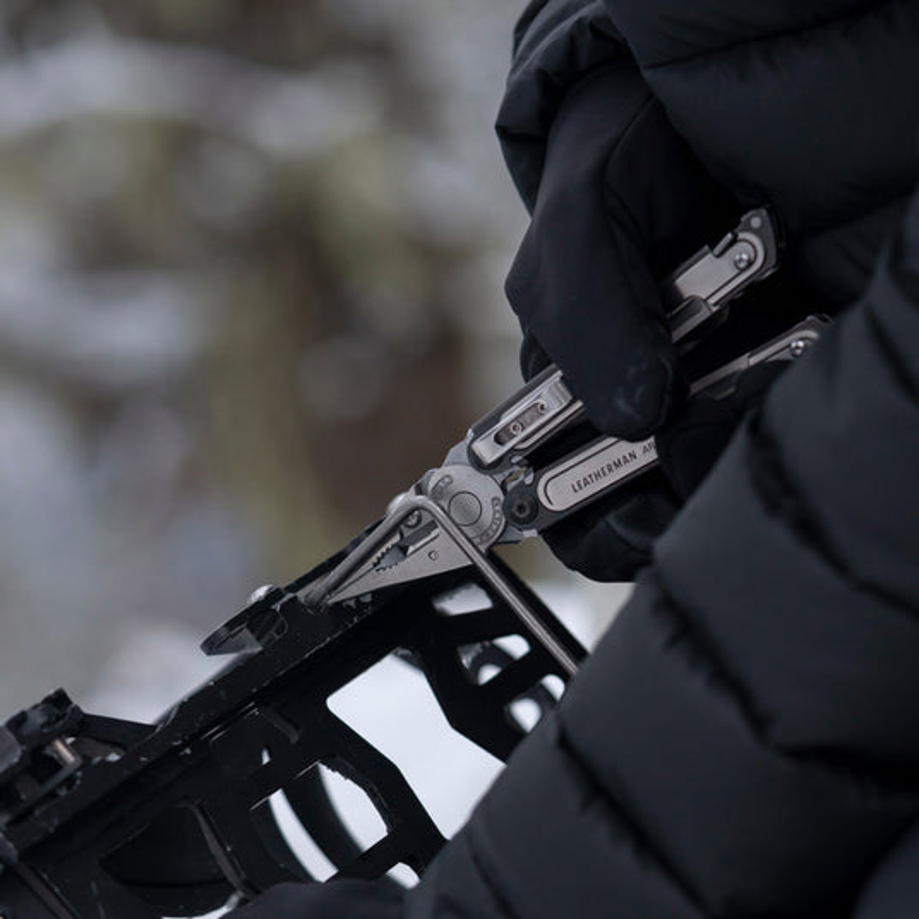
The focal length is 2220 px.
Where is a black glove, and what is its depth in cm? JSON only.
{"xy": [614, 287], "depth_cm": 60.3}
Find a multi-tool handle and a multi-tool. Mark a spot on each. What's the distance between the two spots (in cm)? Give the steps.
Multi-tool handle: at (631, 456), depth ≈ 65.4 cm
Multi-tool: at (535, 420), depth ≈ 65.8 cm
Gap in the image plane ≈ 3.0 cm
Depth gap = 65.8 − 65.4 = 0.4 cm
Distance = √(gap in the image plane² + depth gap²) = √(3.0² + 0.4²) = 3.0 cm
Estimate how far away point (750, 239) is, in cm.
61.1
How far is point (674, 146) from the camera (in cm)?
61.5
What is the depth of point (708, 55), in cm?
57.5
